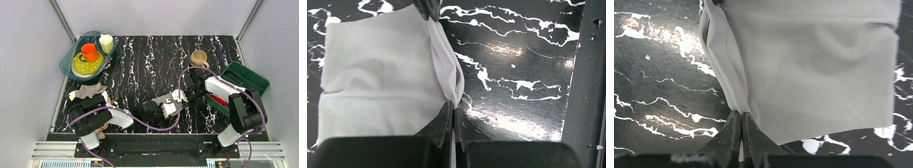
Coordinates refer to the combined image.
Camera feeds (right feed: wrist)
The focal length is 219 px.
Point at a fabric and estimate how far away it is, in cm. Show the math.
Location: (814, 47)
Endpoints: (703, 48), (897, 48)
Size in the image = 897 - 703 = 194 px
Actual size ≈ 14.5 cm
Depth = focal length · actual size / size in the image = 219 · 14.5 / 194 = 16.4 cm
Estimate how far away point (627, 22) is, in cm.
16.2
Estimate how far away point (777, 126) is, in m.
0.176
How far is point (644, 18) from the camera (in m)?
0.161
